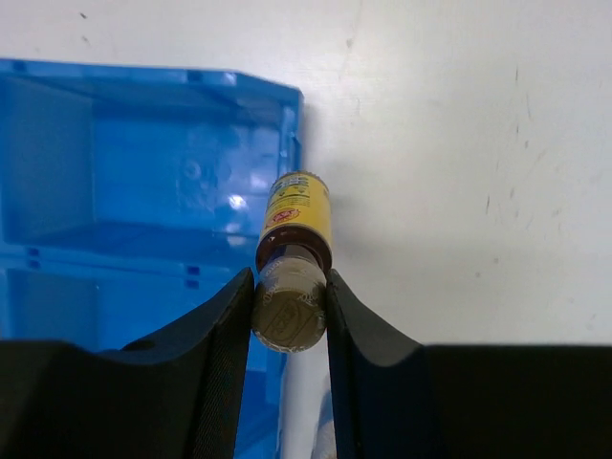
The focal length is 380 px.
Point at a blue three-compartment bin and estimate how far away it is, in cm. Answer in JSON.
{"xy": [139, 172], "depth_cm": 39.0}
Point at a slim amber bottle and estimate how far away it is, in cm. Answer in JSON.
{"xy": [294, 251], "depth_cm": 15.8}
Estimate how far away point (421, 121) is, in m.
0.352
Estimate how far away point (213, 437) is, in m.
0.071
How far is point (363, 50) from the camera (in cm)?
34.6
